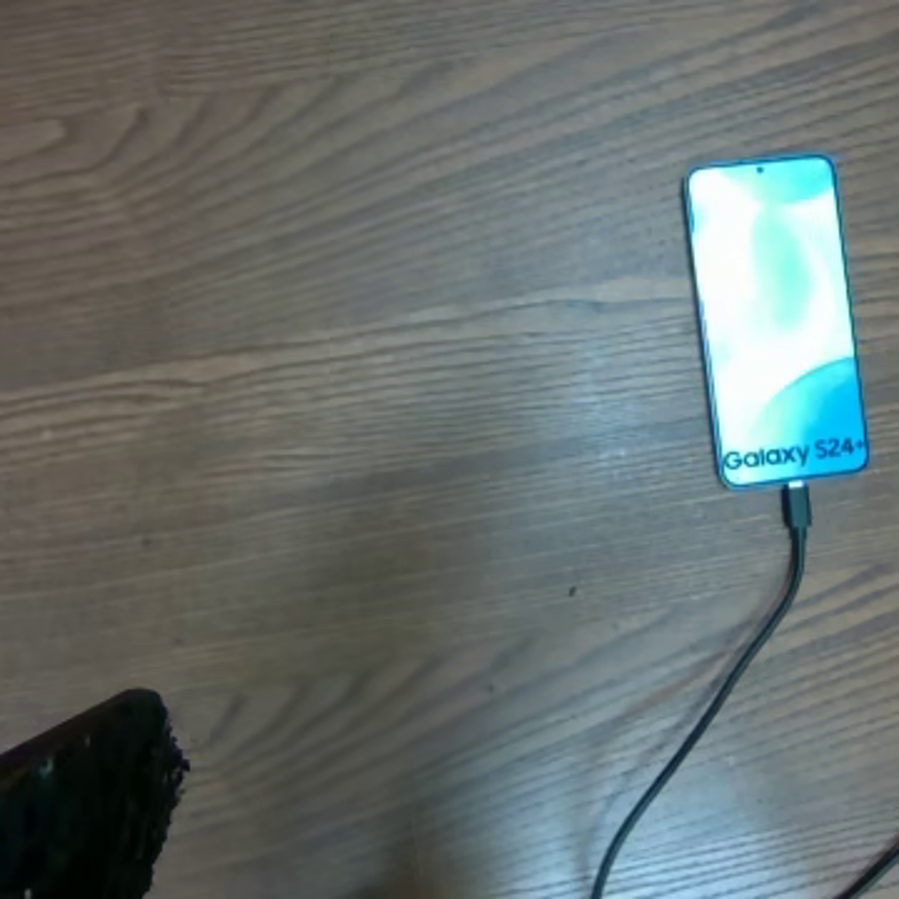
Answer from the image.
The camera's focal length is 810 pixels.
I'm trying to aim at the phone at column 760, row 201 — tell me the sideways and up/down shift. Use centimeters. Tell me briefly.
Correction is 9.2 centimeters to the right and 0.8 centimeters up.
how far ahead along the gripper direction is the phone
Use centimeters. Tell me briefly.
Something like 33.9 centimeters.
